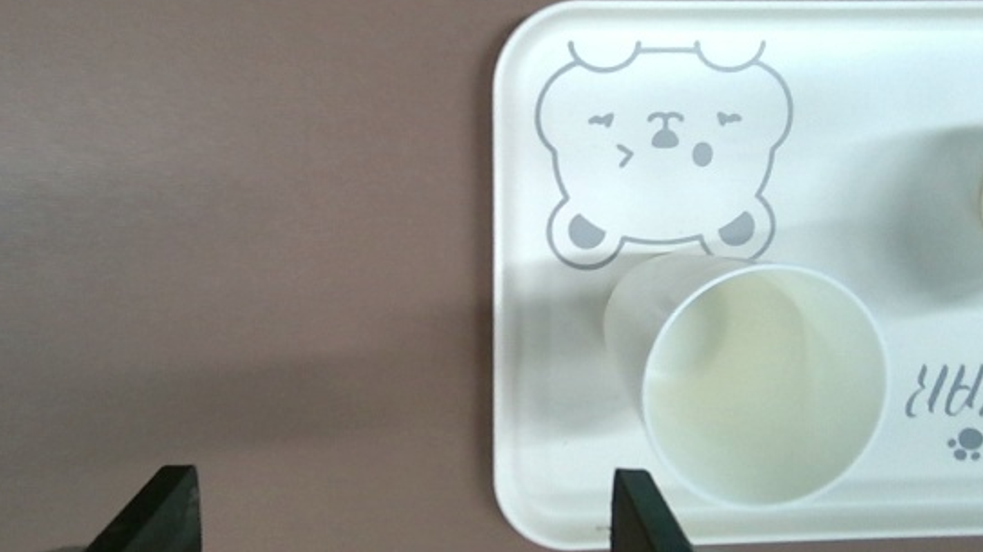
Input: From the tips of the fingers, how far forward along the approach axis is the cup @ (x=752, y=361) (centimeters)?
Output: 11.8 cm
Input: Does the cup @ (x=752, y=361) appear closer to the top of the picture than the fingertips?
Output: yep
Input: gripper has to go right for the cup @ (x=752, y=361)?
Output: yep
